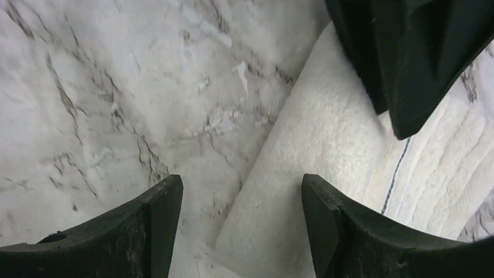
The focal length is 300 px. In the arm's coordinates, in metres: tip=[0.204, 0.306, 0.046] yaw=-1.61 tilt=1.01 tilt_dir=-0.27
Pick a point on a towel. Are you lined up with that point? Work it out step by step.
Towel: pixel (422, 178)
Spot straight below the gripper: (226, 178)
Gap right in the picture ≈ 0.136 m
Gap up in the picture ≈ -0.002 m
Picture right, in the arm's axes = (cos(yaw), sin(yaw)) = (cos(-1.61), sin(-1.61)) = (-0.039, -0.999)
Picture up, in the arm's axes = (-sin(yaw), cos(yaw)) = (0.999, -0.039)
Move = gap right × picture right + gap up × picture up = 0.136 × (-0.039, -0.999) + (-0.002) × (0.999, -0.039) = (-0.007, -0.136) m
Target = tip + move = (0.204, 0.306) + (-0.007, -0.136) = (0.197, 0.170) m
Length of the move = √((-0.007)² + (-0.136)²) = 0.136 m
Lined up (within 0.02 m)? 0.136 ≥ 0.02, so no
